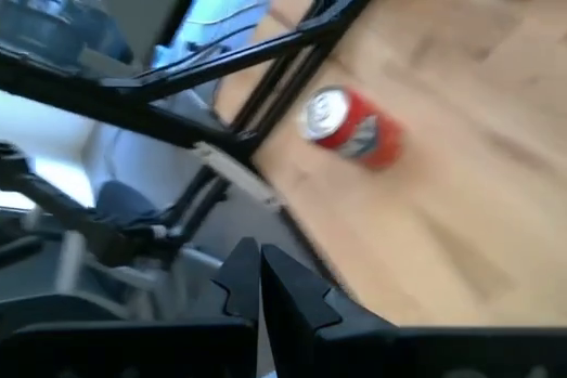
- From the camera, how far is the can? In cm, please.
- Estimated at 32.9 cm.
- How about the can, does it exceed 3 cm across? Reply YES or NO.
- YES
